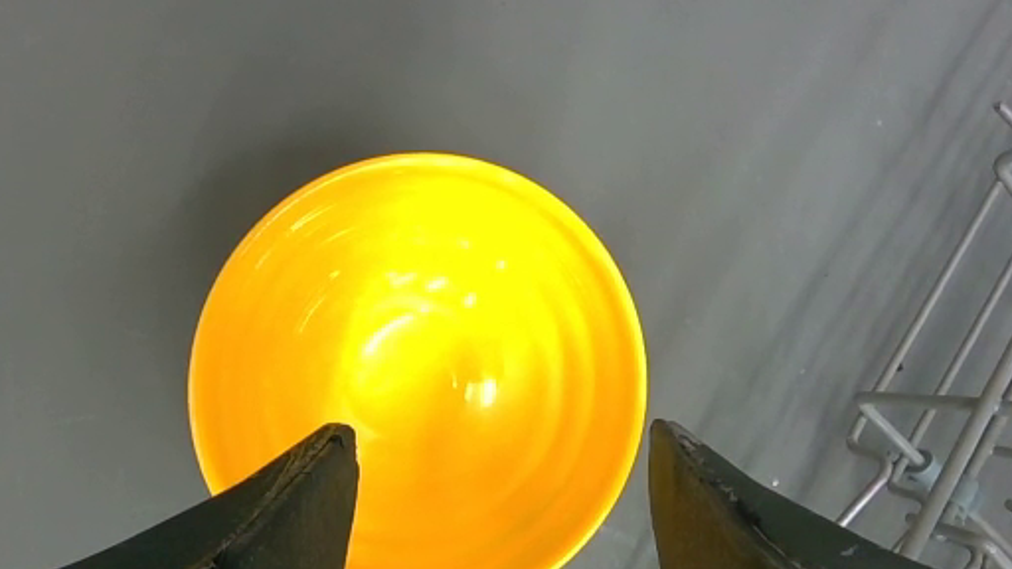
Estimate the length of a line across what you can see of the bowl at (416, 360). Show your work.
Physical size ≈ 12.2 cm
Edges: (254, 228), (595, 532)
Size in the image = √((595 - 254)² + (532 - 228)²) = 457 px
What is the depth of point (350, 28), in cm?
25.0
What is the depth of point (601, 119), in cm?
27.7
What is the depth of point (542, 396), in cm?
23.8
